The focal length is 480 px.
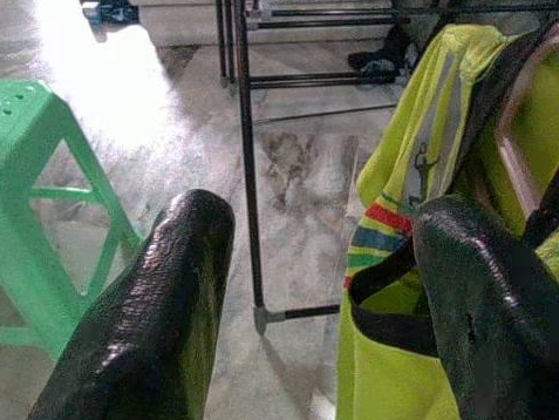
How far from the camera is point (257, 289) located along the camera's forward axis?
837 millimetres

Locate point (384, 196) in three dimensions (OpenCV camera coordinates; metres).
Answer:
(0.080, -0.010, 0.354)

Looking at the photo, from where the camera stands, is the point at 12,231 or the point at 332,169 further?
the point at 332,169

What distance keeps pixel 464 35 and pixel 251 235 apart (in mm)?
583

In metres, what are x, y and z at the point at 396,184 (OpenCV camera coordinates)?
(0.084, -0.018, 0.337)

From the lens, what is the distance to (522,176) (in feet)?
0.587

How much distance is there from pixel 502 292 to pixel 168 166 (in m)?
1.139

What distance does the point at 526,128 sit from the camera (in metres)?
0.183

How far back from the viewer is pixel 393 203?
34.6 centimetres

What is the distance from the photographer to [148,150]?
1.195m

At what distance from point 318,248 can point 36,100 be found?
23.36 inches

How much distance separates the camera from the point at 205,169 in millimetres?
1153

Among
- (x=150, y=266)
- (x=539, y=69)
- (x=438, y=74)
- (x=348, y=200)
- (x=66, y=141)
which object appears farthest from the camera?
(x=348, y=200)

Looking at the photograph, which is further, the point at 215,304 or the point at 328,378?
the point at 328,378

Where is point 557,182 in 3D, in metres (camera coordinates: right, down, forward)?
(0.077, -0.008, 0.129)

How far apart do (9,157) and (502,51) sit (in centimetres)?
60.5

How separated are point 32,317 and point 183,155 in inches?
22.13

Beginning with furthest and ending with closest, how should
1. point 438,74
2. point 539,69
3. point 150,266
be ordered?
point 438,74 → point 539,69 → point 150,266

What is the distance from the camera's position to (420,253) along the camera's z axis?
9.8 cm

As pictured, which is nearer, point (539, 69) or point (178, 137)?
point (539, 69)

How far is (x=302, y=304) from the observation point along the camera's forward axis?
92.6cm

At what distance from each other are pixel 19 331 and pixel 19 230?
224 mm

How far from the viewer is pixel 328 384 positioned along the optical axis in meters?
0.827
